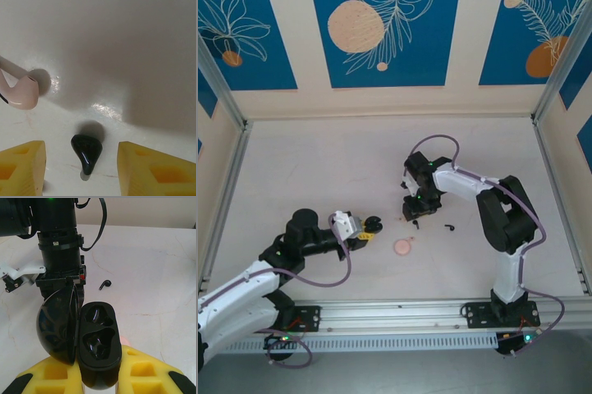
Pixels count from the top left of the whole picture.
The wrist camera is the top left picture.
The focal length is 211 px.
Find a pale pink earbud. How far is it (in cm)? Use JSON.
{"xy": [15, 89], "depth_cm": 10.0}
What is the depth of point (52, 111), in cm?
11.2
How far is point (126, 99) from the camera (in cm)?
9.9
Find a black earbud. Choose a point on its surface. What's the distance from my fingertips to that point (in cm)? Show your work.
Where the fingertips would meet: at (81, 151), depth ≈ 9.4 cm
Black earbud: at (86, 153), depth ≈ 10.5 cm
Forward = object depth − fingertip depth = 10.5 − 9.4 = 1.1 cm
Right of the fingertips ≈ 0.3 cm
Down from the fingertips ≈ 0.6 cm
Straight-line distance = √(forward² + right² + down²) = √(1.1² + 0.3² + 0.6²) = 1.3 cm
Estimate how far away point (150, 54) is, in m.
0.088
